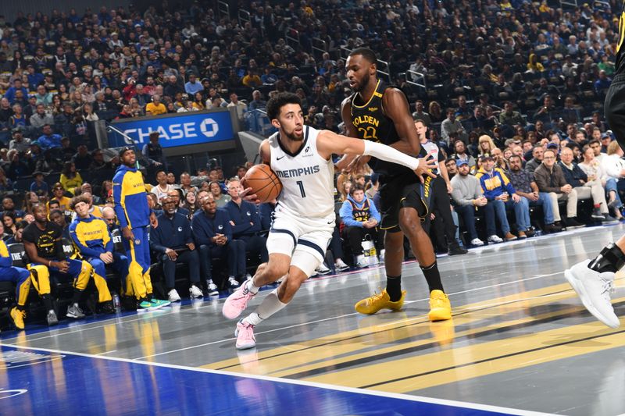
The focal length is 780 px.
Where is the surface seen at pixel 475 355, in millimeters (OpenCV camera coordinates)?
(880, 798, 4234)

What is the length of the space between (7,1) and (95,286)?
16.1 metres

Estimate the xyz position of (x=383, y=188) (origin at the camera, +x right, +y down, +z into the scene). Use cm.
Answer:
(56, -15, 616)

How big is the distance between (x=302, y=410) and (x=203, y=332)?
336 centimetres

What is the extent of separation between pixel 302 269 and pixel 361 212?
6242 mm

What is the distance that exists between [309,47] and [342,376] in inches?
775

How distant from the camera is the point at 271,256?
5586mm

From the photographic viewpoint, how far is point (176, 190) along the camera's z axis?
1132 centimetres

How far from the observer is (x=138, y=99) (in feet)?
56.6

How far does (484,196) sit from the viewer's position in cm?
1280

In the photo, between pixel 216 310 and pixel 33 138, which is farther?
pixel 33 138

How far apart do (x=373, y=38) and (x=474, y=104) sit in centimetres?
503

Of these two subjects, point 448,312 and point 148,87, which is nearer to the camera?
point 448,312

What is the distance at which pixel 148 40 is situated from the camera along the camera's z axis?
2055cm

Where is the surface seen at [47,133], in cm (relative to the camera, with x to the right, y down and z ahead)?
(-493, -139, 1455)

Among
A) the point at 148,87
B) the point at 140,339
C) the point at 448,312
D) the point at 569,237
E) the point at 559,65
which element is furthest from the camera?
the point at 559,65

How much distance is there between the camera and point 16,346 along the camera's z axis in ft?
25.1

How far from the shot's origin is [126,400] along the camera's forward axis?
4.28 meters

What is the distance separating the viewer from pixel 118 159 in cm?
1409

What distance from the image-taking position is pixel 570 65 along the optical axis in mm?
22266

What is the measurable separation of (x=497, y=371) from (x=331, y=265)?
8150mm

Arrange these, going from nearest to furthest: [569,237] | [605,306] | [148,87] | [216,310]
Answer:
[605,306] < [216,310] < [569,237] < [148,87]

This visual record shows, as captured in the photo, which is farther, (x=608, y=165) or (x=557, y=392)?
(x=608, y=165)
